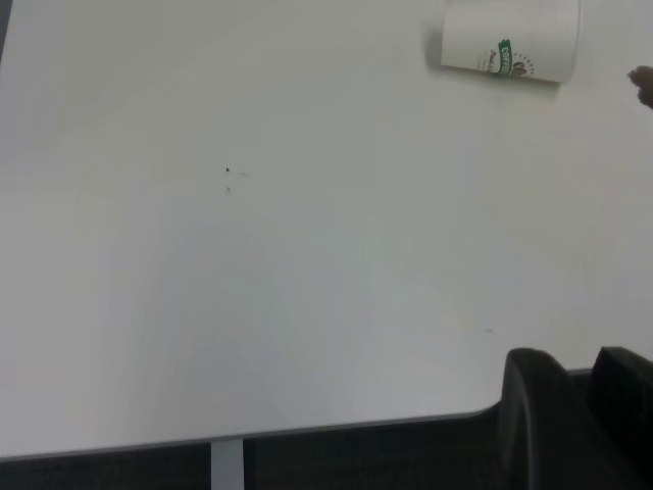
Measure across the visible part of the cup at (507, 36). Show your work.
Actual size ≈ 12.0 cm
Edge pixels: (443, 32), (577, 42)
Size in pixels = √((577 − 443)² + (42 − 32)²) = 134 px
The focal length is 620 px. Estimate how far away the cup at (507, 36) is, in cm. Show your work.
Depth = focal length × actual size / size in pixels = 620 × 12.0 / 134 = 55.5 cm
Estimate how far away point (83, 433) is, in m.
0.457
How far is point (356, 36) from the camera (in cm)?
64.5
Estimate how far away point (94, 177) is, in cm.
56.0
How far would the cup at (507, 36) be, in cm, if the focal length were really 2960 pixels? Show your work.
Depth = focal length × actual size / size in pixels = 2960 × 12.0 / 134 = 265.1 cm
